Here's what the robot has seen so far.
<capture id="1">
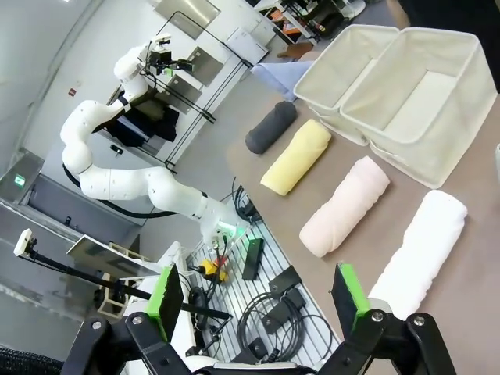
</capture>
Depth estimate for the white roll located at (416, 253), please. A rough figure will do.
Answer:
0.4 meters
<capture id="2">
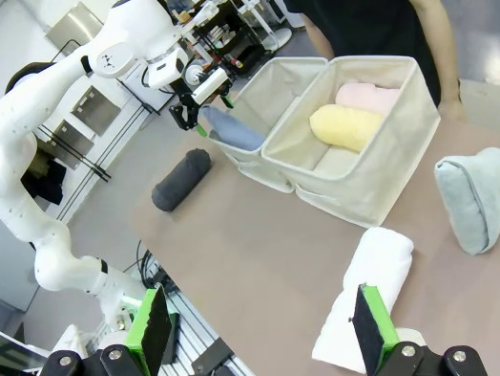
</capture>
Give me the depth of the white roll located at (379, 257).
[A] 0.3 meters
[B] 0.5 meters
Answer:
B
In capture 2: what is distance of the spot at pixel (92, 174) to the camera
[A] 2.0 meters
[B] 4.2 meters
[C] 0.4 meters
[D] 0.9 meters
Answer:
B
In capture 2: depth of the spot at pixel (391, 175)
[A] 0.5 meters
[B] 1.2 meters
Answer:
A
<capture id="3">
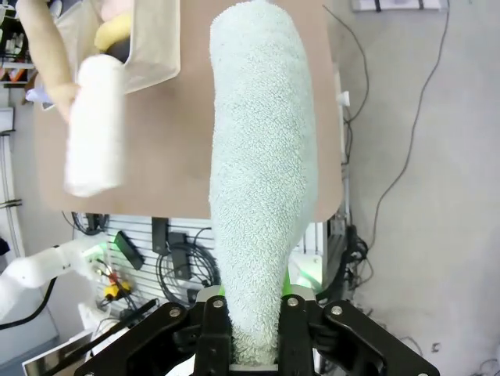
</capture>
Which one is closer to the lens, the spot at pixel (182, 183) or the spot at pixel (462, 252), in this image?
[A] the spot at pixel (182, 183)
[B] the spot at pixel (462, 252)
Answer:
A
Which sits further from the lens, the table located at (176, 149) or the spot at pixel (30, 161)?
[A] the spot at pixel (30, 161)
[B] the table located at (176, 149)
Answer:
A
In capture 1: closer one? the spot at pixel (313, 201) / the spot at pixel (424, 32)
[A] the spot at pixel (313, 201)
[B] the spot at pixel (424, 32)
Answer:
B
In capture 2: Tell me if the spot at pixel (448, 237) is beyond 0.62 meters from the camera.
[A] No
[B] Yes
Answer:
A
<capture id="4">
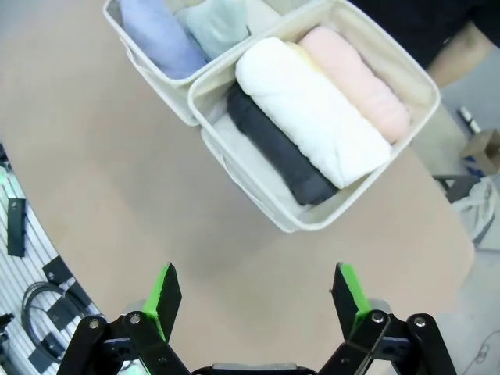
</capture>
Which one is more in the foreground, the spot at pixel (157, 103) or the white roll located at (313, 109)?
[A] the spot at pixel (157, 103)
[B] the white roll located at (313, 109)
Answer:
B
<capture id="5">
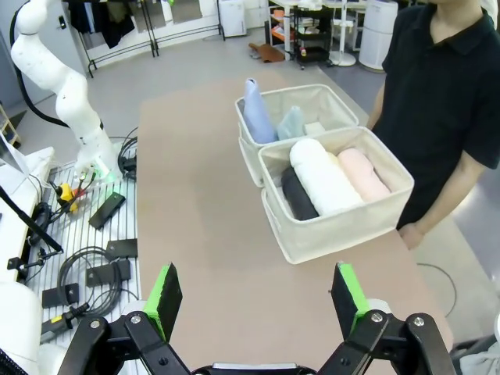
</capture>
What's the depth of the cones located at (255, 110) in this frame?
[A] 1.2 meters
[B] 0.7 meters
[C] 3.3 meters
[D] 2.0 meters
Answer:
B
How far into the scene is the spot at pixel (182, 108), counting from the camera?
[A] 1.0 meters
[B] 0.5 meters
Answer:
A
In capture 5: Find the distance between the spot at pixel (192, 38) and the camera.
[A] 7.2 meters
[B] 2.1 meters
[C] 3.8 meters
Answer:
C
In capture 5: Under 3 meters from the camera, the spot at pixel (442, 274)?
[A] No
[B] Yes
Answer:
B
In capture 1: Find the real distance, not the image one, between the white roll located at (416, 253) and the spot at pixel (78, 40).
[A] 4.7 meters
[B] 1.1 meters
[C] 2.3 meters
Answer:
A
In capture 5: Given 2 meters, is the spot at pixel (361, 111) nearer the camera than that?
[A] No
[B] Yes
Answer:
A
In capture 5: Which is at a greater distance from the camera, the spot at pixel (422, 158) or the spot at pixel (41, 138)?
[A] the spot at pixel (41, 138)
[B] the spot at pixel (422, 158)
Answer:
A
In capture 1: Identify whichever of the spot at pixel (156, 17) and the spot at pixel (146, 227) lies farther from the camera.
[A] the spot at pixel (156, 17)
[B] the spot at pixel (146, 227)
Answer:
B
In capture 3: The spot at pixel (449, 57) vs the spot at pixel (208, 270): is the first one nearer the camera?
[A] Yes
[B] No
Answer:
B
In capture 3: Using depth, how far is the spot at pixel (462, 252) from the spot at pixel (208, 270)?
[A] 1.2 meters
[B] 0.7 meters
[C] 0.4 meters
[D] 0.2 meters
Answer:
A
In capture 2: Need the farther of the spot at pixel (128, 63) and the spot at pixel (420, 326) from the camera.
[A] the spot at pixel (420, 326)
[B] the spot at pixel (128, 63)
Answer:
B
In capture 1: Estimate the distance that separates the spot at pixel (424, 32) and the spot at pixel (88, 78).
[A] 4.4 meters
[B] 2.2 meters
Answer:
A
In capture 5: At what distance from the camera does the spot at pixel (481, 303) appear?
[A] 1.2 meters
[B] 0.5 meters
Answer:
A
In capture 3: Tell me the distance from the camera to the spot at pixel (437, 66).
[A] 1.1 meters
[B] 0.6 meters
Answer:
A
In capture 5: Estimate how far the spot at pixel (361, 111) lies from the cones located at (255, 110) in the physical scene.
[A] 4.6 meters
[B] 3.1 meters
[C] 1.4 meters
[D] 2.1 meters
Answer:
D
